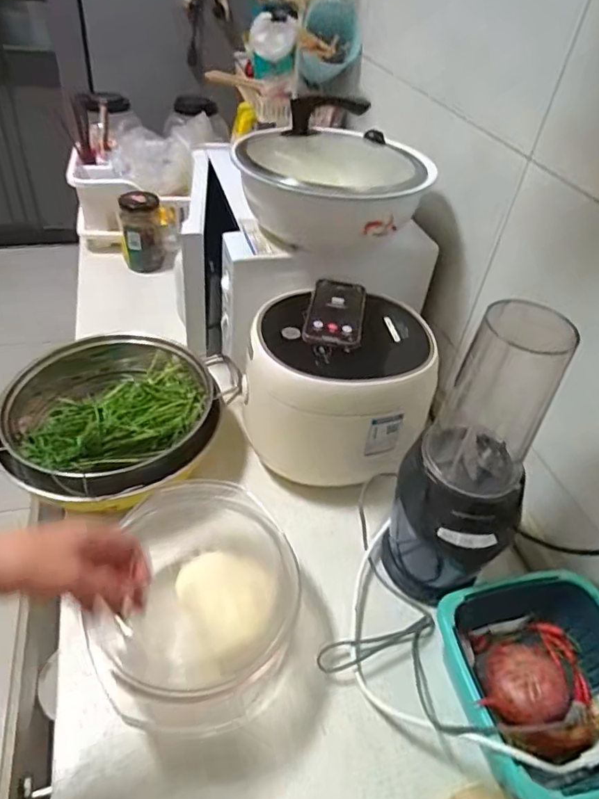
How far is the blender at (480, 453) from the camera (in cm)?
57.9
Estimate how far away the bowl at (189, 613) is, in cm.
58.4
